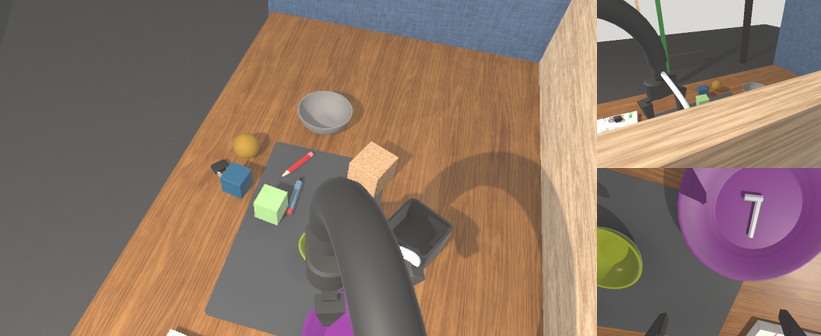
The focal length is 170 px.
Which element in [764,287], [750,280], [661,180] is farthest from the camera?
[764,287]

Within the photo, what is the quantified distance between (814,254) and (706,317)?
19.3cm

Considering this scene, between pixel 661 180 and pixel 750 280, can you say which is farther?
pixel 750 280

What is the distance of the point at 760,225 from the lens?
19.2 centimetres

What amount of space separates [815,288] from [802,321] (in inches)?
3.13

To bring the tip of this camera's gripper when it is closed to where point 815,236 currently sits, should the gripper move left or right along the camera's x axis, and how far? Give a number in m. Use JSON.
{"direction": "right", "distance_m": 0.109}

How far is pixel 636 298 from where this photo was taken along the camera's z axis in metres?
0.266

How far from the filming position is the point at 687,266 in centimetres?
23.1

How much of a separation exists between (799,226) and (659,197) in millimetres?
160

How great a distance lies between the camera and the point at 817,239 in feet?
0.597

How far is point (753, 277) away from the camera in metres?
0.209

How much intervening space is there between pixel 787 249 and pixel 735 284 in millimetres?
90

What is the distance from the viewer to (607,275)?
224 millimetres

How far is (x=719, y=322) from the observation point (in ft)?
0.955

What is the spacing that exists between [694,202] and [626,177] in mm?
73

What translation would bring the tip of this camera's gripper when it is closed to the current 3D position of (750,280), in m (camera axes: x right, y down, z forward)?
(0.041, -0.012, 0.080)

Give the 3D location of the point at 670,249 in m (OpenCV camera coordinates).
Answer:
(-0.048, -0.003, 0.218)

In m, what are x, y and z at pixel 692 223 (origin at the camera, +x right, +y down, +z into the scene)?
(-0.018, -0.030, 0.179)

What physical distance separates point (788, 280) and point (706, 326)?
0.162 metres

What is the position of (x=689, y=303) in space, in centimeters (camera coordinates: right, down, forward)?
(-3.1, 8.2, 26.9)

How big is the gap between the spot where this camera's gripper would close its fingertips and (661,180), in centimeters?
14.3

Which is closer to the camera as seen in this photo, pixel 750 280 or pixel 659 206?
pixel 659 206

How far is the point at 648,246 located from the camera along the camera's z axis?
217mm

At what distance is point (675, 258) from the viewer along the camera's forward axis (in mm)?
225

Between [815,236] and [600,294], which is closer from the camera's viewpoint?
[815,236]

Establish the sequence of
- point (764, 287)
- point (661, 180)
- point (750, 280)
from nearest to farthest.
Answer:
point (661, 180) < point (750, 280) < point (764, 287)
